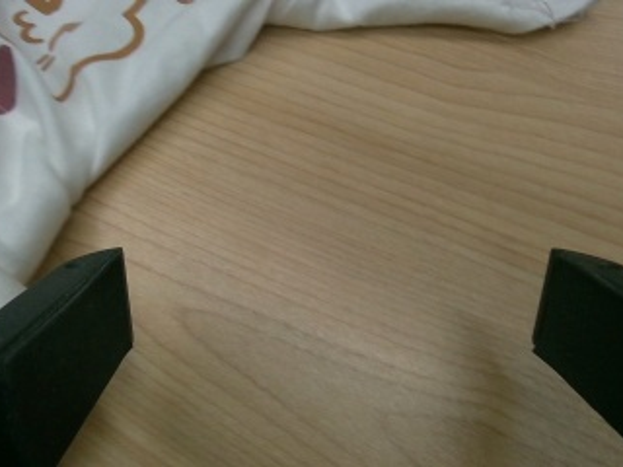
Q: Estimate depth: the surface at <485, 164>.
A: 0.143 metres
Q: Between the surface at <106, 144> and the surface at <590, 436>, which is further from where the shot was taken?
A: The surface at <106, 144>
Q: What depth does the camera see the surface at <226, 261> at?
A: 0.126 metres
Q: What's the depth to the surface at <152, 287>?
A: 0.123 metres
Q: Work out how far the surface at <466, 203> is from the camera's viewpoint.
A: 0.136 metres
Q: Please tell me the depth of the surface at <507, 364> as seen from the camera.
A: 0.113 metres
